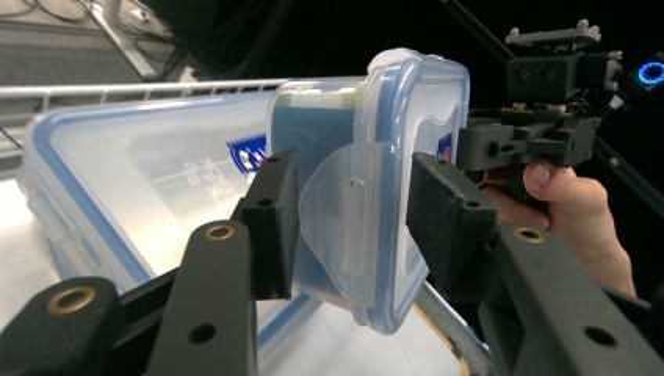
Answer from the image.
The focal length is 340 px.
> So is the spot at (263, 226) further from the camera than 200 millimeters, would you say? Answer yes or no.
No.
> Give me the range from the camera to the spot at (512, 179). Roughly is fine.
Around 242 millimeters.
> Judging by depth only, is the spot at (401, 143) nearer to the viewer than the spot at (328, 323)? Answer yes or no.
Yes.
> Which has the larger distance to the camera, the spot at (166, 79) or the spot at (639, 187)?
The spot at (166, 79) is deeper.
